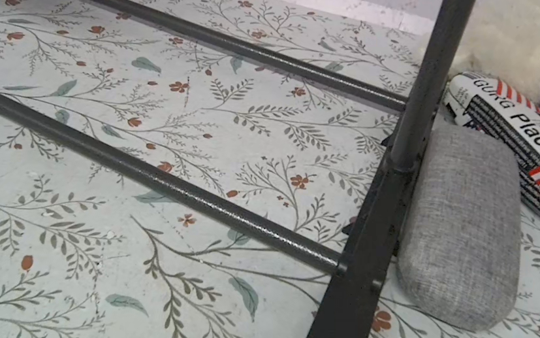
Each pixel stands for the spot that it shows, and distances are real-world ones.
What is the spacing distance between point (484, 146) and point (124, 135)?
261 mm

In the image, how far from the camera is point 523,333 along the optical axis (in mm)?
254

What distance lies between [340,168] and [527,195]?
13.2 cm

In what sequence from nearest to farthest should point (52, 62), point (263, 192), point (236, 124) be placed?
point (263, 192) → point (236, 124) → point (52, 62)

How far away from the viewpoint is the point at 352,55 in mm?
476

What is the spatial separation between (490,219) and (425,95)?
77 mm

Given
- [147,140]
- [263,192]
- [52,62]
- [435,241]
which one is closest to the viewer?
[435,241]

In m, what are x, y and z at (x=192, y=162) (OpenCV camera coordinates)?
(-0.058, -0.004, 0.320)

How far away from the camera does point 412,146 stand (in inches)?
11.42

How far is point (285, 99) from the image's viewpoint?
39.6cm

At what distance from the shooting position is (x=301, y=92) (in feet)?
1.336

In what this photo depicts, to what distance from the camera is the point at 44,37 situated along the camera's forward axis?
0.418 metres

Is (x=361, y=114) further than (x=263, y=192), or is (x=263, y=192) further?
(x=361, y=114)

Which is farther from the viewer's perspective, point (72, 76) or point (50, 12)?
point (50, 12)

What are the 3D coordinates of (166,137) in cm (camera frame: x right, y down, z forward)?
(-8.1, -2.2, 33.5)

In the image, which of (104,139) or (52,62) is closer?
(104,139)

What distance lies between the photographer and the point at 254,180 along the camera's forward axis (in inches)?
12.38

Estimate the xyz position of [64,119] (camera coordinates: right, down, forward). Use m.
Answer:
(-0.161, -0.036, 0.334)

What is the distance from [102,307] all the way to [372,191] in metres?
0.178

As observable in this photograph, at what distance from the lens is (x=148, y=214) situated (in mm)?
275

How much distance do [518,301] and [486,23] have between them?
242 millimetres

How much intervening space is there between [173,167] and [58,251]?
3.80 inches

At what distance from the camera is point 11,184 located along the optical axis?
0.278 meters
